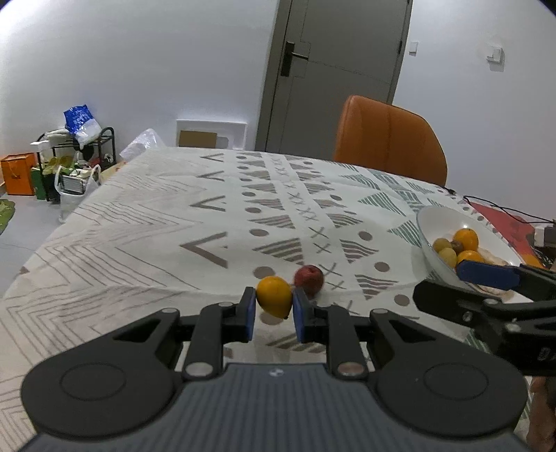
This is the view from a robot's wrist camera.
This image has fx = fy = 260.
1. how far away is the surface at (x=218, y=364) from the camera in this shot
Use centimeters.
6.2 centimeters.
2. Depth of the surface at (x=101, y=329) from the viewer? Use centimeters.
14.0 centimeters.
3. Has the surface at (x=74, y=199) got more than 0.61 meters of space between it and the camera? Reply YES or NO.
YES.
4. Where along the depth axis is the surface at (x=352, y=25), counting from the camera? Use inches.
47.9 inches.
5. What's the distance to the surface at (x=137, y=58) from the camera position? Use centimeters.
119.0 centimeters.
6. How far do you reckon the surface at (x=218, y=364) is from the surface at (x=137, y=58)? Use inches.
71.7 inches.
